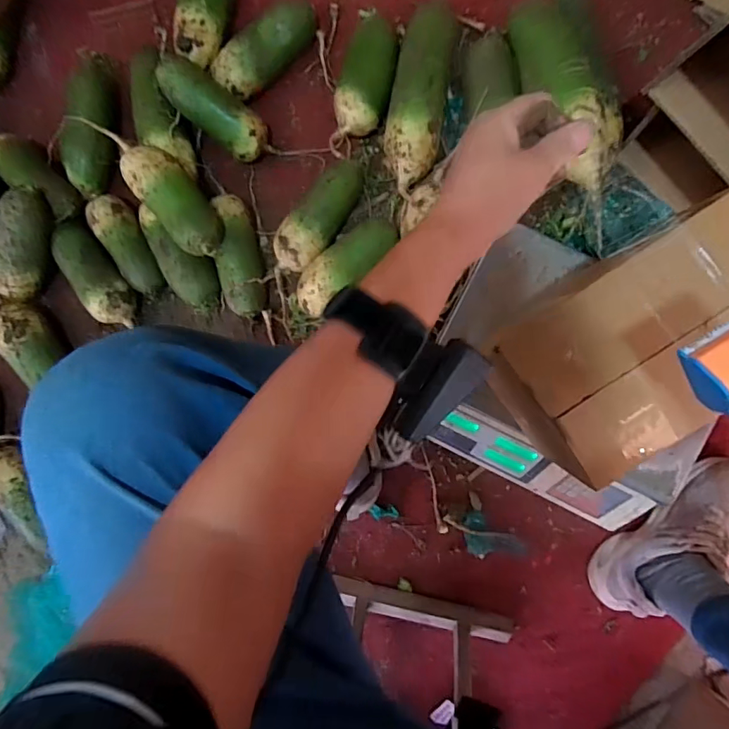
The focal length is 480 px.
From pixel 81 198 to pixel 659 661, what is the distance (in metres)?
1.023

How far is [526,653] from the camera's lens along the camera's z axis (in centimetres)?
67.8

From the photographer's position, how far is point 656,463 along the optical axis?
1.892 ft

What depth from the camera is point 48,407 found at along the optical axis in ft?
0.829

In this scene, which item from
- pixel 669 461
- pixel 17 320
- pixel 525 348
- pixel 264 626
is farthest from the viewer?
pixel 17 320

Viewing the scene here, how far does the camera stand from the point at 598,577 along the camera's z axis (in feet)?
2.091

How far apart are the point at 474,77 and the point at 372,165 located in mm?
170

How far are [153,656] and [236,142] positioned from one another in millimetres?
638

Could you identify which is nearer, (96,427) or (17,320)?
(96,427)

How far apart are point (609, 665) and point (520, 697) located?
0.131 metres

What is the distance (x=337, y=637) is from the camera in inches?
14.15

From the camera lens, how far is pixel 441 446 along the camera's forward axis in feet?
2.239

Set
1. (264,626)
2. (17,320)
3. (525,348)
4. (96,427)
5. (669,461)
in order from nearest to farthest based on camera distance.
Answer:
(264,626) < (96,427) < (525,348) < (669,461) < (17,320)

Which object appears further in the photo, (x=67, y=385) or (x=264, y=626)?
(x=67, y=385)

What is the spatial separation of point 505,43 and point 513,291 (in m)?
0.333

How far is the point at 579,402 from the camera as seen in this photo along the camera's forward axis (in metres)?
0.393

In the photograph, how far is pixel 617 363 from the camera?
15.71 inches

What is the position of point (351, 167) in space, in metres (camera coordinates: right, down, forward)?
(-0.017, -0.261, 0.629)

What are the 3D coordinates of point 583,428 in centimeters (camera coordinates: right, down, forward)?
(17.9, 5.2, 39.6)

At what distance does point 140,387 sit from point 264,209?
1.615 feet

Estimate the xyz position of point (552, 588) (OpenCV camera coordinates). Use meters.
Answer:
(0.261, 0.311, 0.673)

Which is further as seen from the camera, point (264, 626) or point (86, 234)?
point (86, 234)

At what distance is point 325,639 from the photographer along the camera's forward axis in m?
0.351
